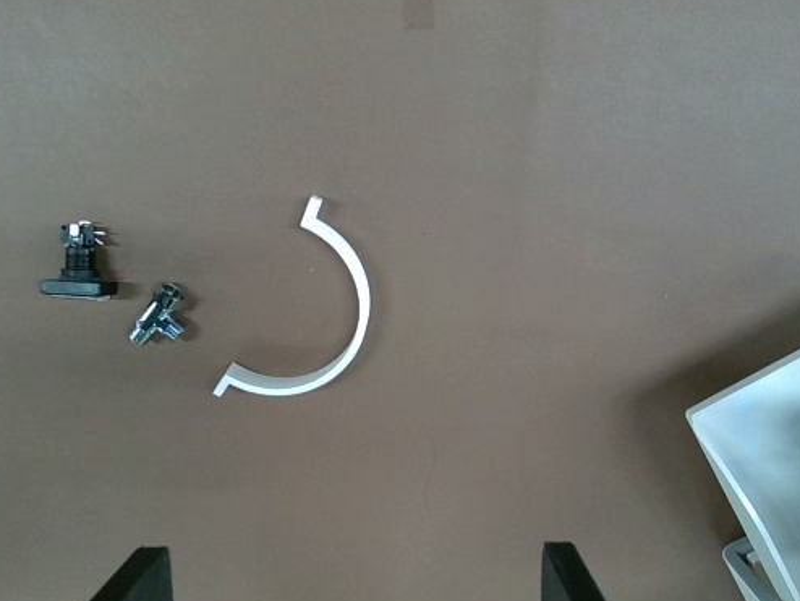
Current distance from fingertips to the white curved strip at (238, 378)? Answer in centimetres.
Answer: 41.4cm
